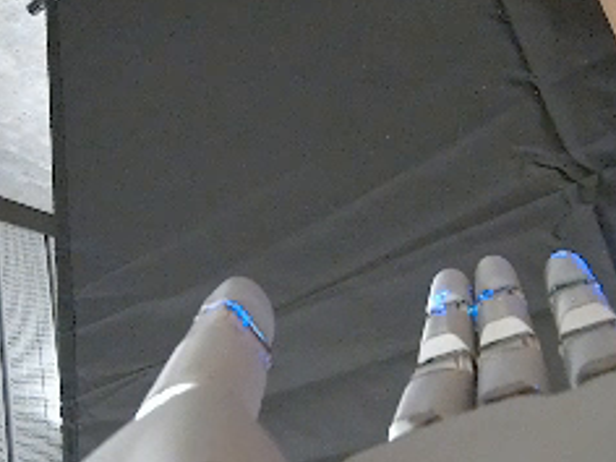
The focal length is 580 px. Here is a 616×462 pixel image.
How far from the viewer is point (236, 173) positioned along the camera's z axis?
0.859 meters

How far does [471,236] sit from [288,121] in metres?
0.316

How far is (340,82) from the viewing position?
793mm

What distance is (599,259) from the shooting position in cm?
57.1

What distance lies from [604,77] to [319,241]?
37.6cm

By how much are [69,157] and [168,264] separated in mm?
336

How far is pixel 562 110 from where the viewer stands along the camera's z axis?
0.615m

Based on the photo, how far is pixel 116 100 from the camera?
3.456 ft

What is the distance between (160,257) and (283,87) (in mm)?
297

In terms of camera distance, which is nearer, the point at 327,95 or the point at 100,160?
the point at 327,95

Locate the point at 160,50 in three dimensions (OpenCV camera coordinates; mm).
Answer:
(-246, -281, 1023)

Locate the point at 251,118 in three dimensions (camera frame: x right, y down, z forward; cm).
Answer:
(-7.9, -15.1, 86.9)

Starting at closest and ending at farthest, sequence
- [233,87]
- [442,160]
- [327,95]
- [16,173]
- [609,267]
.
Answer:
[609,267] < [442,160] < [327,95] < [233,87] < [16,173]

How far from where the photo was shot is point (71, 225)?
1.019m

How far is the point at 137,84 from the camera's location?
1.031 m

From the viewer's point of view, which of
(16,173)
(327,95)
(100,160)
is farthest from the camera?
(16,173)

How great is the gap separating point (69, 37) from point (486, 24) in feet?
2.789

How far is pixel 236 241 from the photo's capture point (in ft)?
2.717

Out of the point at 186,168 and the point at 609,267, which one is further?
the point at 186,168

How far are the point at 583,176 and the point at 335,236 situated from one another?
30.4cm

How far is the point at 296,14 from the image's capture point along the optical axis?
869 millimetres

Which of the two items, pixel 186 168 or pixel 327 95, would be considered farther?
pixel 186 168

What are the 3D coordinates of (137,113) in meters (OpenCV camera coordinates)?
(-0.283, -0.181, 1.011)
